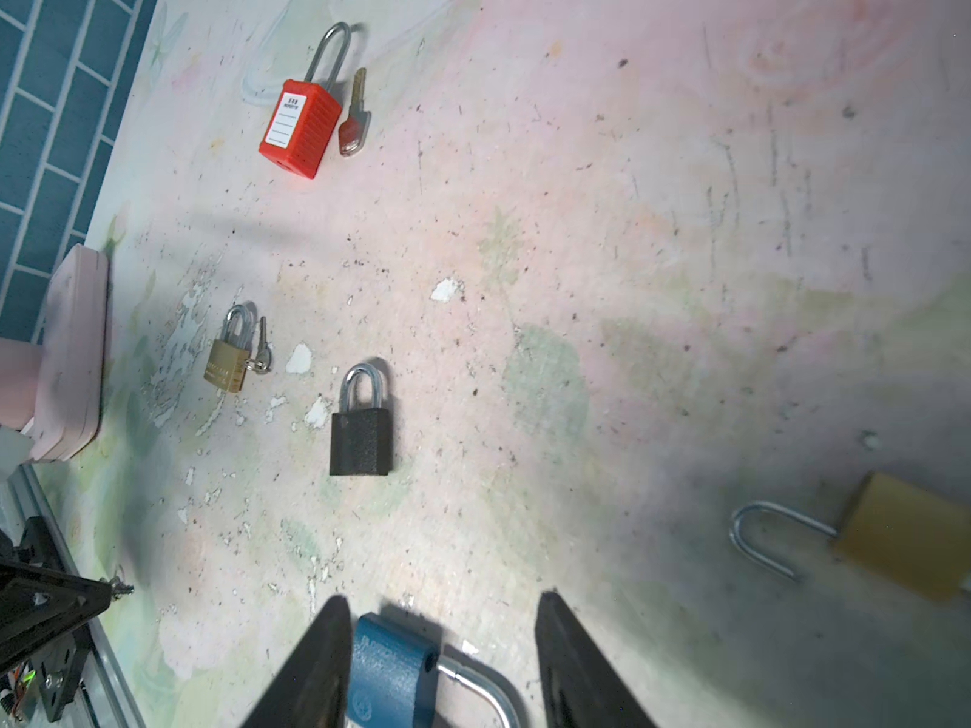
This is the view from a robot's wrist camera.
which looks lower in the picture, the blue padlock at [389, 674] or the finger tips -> the blue padlock at [389, 674]
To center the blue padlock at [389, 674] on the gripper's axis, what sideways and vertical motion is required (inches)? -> left 0.6 / down 3.0
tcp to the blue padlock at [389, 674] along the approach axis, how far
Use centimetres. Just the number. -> 3.1
